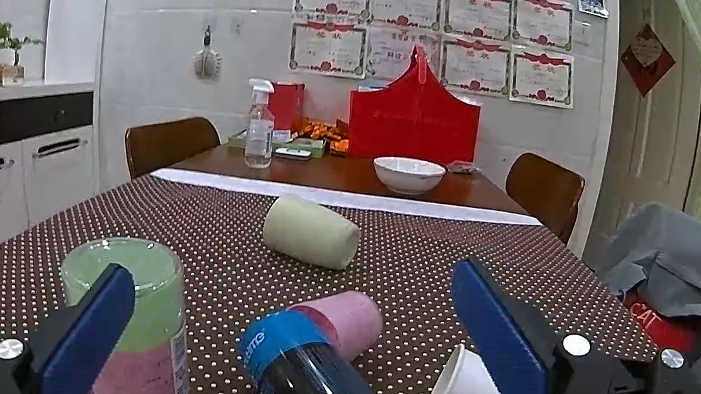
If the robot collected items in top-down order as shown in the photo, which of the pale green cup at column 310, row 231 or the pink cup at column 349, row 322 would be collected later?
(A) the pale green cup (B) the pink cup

(B) the pink cup

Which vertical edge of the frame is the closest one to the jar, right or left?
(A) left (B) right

(A) left

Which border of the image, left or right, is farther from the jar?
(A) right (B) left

(A) right

